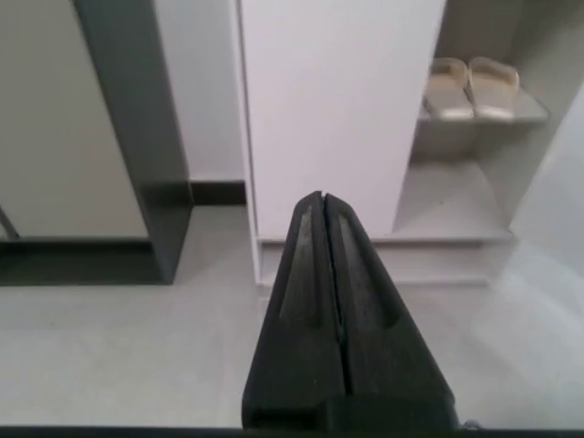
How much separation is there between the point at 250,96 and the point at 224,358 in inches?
17.70

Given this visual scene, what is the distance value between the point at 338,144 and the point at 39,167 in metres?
0.46

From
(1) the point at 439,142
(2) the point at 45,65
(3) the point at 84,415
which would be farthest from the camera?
(1) the point at 439,142

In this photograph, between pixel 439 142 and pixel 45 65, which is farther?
pixel 439 142

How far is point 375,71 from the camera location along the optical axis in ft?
1.74

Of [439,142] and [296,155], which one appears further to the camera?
[439,142]

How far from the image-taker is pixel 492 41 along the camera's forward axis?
764 millimetres

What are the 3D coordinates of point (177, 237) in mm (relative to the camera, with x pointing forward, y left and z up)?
(862, 248, -40)

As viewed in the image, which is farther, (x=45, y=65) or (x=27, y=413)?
(x=27, y=413)

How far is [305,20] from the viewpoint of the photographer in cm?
48.6

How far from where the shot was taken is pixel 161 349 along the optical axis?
727 millimetres

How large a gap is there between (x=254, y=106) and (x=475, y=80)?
15.42 inches

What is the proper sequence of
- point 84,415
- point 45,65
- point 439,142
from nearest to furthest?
point 45,65, point 84,415, point 439,142

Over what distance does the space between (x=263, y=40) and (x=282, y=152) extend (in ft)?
0.53

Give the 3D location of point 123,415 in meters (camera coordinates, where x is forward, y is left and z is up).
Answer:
(0.645, 0.273, -0.317)

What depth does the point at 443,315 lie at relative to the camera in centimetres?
77.9

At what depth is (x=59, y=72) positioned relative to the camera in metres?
0.52

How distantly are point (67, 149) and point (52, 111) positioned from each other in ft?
0.20

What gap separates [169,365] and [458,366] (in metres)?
0.50

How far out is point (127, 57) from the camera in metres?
0.60

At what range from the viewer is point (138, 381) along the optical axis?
68.6cm

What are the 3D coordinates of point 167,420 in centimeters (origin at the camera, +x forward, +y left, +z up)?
(63.4, 19.9, -31.8)

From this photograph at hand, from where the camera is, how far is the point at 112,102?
0.55 meters
